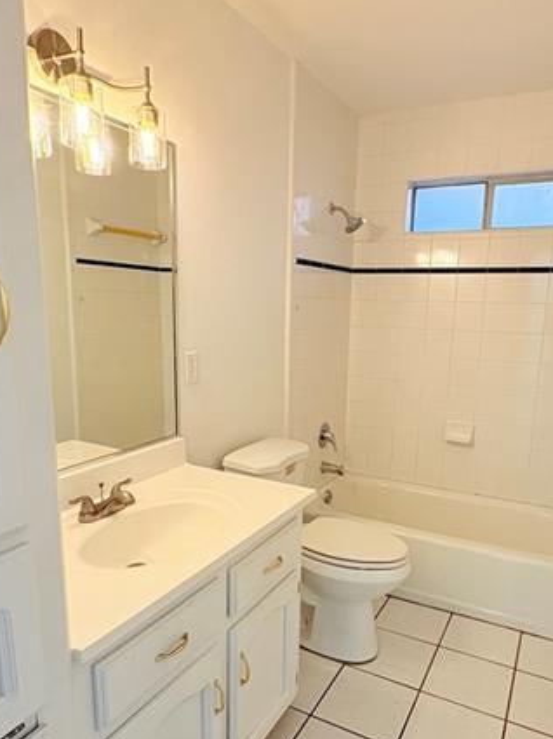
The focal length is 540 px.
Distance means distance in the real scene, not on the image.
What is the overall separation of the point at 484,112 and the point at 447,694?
8.80ft

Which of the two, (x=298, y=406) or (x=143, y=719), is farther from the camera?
(x=298, y=406)

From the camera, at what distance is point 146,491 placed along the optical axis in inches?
66.3

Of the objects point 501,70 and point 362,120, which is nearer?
point 501,70

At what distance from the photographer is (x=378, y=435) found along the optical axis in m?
3.19

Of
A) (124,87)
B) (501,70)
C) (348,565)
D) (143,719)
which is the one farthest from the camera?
(501,70)

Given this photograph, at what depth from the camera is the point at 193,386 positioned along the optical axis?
1985mm

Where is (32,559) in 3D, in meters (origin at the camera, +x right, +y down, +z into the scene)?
(-0.35, 0.28, 0.78)

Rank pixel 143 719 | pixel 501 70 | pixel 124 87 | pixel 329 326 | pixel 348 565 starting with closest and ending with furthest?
pixel 143 719
pixel 124 87
pixel 348 565
pixel 501 70
pixel 329 326

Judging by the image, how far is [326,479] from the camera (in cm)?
299

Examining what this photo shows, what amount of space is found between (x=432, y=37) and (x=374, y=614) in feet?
7.78

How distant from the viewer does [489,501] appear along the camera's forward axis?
2.83 m

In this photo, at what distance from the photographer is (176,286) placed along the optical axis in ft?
6.20

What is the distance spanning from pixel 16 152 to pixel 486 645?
238 centimetres

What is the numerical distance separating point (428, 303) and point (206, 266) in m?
1.48

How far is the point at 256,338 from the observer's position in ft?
7.55

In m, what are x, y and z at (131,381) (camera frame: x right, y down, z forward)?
(-0.46, 0.05, 1.75)

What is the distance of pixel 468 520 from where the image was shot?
285 cm

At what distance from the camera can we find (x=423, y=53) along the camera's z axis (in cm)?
232

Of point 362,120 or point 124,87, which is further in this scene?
point 362,120

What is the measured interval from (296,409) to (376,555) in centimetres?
88

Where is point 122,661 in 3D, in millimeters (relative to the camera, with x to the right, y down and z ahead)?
(-284, 548, 979)

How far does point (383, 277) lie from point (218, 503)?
1.94m
